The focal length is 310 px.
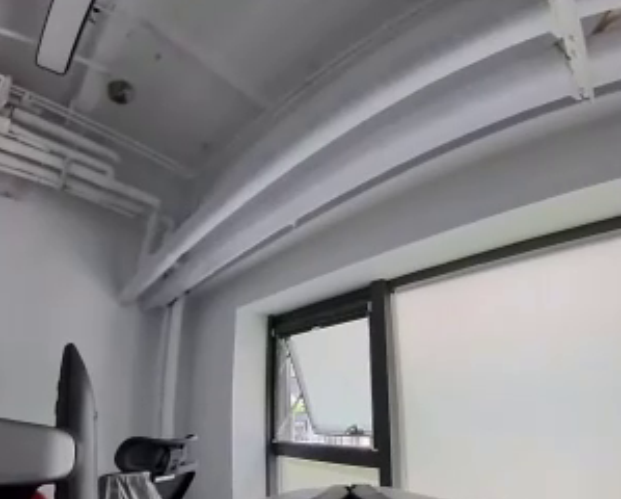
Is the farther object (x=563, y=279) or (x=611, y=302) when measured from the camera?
(x=563, y=279)

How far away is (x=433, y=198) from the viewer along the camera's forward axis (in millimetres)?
1230

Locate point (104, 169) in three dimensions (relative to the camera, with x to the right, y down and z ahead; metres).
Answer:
(-1.592, -0.682, 2.336)

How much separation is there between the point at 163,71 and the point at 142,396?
2.48 meters

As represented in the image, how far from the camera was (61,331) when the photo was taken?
2104 mm

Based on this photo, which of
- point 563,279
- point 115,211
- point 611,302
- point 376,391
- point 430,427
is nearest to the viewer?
point 611,302

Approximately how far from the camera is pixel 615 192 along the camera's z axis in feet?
2.59

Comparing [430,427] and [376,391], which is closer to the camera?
[430,427]

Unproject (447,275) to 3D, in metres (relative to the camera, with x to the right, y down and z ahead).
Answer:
(0.639, 0.103, 1.386)

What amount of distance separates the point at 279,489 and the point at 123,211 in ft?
8.13

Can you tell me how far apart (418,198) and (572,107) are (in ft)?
2.18

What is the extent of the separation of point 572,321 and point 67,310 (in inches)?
126.35

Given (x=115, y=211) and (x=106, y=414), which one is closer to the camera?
(x=106, y=414)

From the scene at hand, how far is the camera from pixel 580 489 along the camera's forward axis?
2.128 ft

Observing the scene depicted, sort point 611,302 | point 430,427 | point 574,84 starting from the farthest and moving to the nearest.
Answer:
point 430,427, point 611,302, point 574,84

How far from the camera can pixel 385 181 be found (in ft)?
4.29

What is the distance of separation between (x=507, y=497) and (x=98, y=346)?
2.90m

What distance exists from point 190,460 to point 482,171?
1.68m

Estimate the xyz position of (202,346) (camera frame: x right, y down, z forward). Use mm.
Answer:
(-830, 695, 2250)

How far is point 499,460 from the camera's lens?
0.91 metres

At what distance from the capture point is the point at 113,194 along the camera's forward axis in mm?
2444

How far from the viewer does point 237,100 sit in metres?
2.39

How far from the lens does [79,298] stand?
2.30 metres
